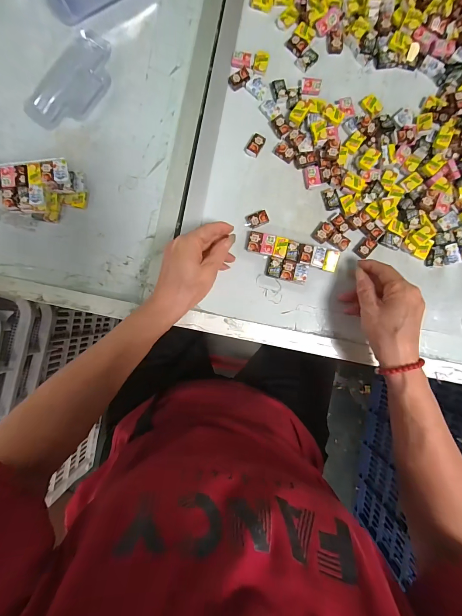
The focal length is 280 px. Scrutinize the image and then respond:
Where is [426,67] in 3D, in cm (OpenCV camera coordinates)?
(25.8, -31.6, 37.5)

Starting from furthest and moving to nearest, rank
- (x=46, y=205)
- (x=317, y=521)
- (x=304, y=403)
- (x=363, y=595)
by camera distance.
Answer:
1. (x=304, y=403)
2. (x=46, y=205)
3. (x=317, y=521)
4. (x=363, y=595)

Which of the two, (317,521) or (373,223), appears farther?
(373,223)

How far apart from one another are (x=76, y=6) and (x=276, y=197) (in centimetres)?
36.2

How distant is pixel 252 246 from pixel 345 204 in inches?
5.22

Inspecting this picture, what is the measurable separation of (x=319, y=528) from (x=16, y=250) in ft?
1.528

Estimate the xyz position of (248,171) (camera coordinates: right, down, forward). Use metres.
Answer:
(0.023, -0.183, 0.381)

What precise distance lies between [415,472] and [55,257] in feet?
1.612

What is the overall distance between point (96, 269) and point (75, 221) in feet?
0.233

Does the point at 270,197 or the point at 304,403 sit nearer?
the point at 270,197

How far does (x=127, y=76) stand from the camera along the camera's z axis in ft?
1.253

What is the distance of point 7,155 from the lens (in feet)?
1.263

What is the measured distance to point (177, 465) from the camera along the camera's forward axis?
246 mm

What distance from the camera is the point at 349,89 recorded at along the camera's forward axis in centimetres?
38.2

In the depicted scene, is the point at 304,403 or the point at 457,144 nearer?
the point at 457,144

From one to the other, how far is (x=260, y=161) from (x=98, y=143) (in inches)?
8.68

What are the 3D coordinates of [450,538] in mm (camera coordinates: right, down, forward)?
(201, 211, 261)

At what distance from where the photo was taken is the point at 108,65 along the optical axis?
1.243 feet

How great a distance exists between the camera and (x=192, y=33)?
388mm

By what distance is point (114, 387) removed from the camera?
0.977 ft

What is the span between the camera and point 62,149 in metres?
0.385

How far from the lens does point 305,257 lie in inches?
14.34

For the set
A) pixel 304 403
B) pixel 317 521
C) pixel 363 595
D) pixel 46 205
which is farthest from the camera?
pixel 304 403
